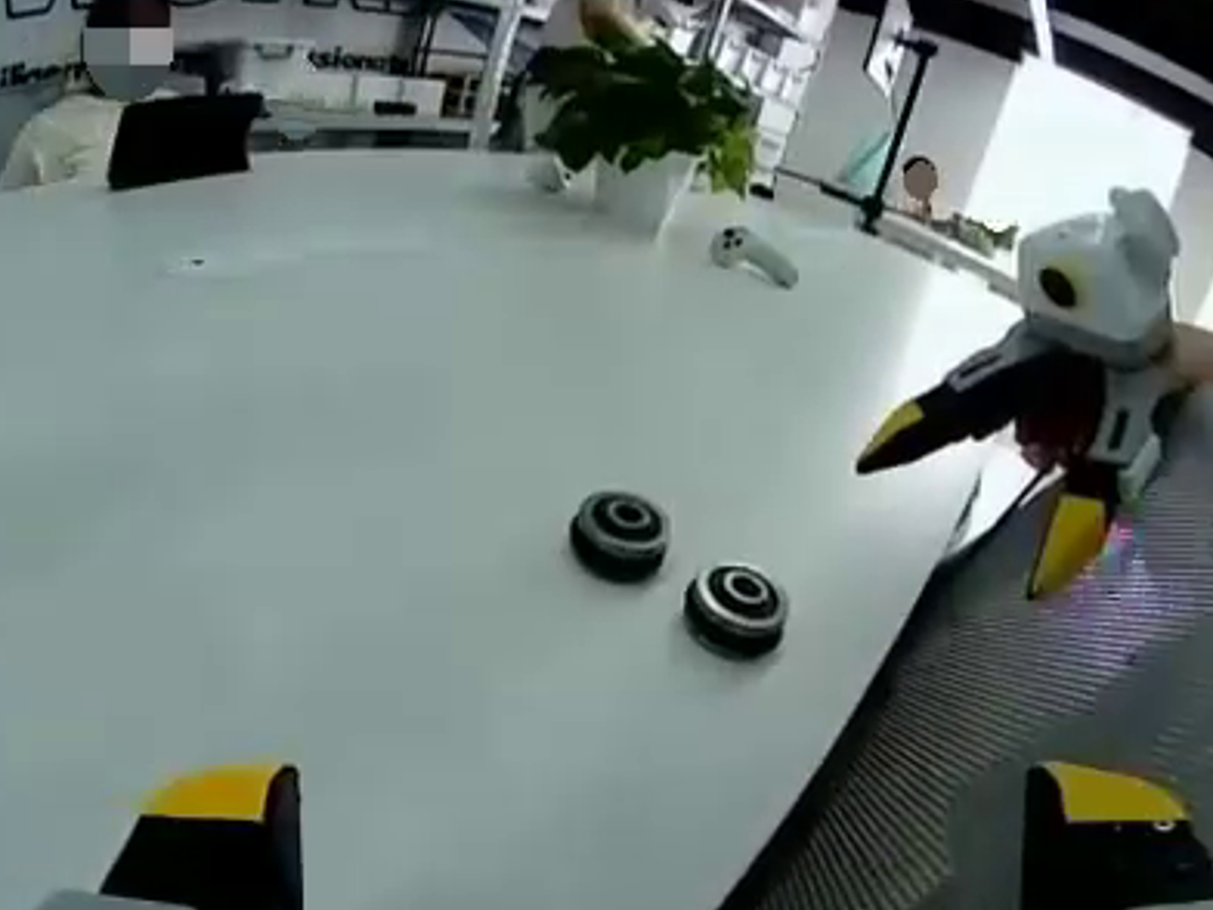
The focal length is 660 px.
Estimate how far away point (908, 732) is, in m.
0.25
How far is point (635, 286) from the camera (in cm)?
65.8
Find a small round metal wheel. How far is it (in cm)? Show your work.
Location: (620, 530)
Edges: (570, 537), (666, 537)
Apparent size = 666 - 570 = 96 px
Physical size ≈ 4.2 cm
Distance from the camera = focal length × physical size / apparent size = 660 × 4.2 / 96 = 28.9 cm
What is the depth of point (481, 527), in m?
0.28
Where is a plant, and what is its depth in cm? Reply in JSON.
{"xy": [642, 103], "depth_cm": 80.4}
